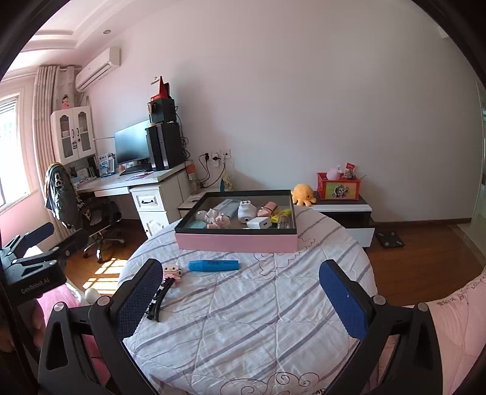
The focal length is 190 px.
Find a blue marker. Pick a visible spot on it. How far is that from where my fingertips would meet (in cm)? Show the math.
Where the fingertips would meet: pixel (241, 259), depth ~ 12.9 cm
Blue marker: pixel (213, 265), depth ~ 36.0 cm
Forward = object depth - fingertip depth = 36.0 - 12.9 = 23.1 cm
Right of the fingertips ~ -5.3 cm
Down from the fingertips ~ 7.7 cm
Total distance = sqrt(forward**2 + right**2 + down**2) = sqrt(23.1**2 + (-5.3)**2 + 7.7**2) = 24.9 cm
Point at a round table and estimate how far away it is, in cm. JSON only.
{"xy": [243, 319], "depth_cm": 24.9}
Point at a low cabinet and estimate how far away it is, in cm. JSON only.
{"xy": [343, 213], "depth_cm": 115.7}
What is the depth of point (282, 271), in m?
0.336
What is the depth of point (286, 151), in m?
1.451
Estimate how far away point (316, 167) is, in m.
1.444
